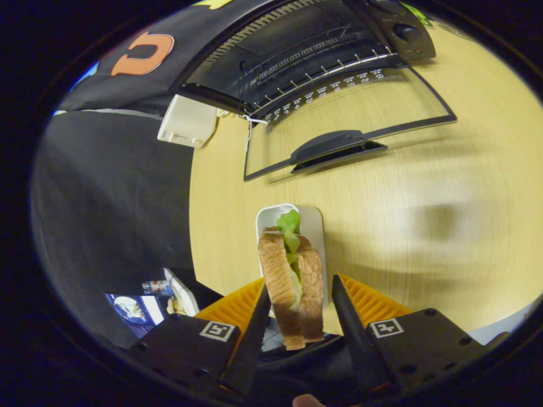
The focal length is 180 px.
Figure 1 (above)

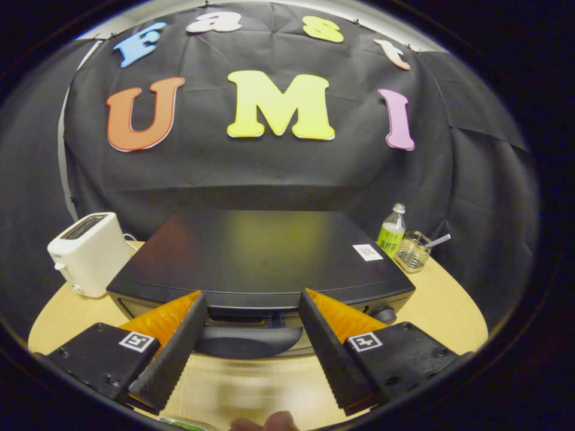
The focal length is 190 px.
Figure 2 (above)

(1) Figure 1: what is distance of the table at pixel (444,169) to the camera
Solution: 11.0 centimetres
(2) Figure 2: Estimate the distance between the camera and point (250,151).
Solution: 57.4 centimetres
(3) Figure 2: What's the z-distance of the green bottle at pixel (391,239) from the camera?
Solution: 42.0 centimetres
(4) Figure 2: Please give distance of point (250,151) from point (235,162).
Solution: 6.4 centimetres
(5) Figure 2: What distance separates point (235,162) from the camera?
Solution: 57.3 centimetres
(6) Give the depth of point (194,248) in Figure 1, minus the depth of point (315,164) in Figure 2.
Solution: -13.8 centimetres
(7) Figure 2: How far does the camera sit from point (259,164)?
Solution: 59.3 centimetres
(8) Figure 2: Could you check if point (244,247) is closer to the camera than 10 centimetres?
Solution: no
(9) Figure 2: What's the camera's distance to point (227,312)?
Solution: 13.5 centimetres
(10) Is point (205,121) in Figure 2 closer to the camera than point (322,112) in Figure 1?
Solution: no
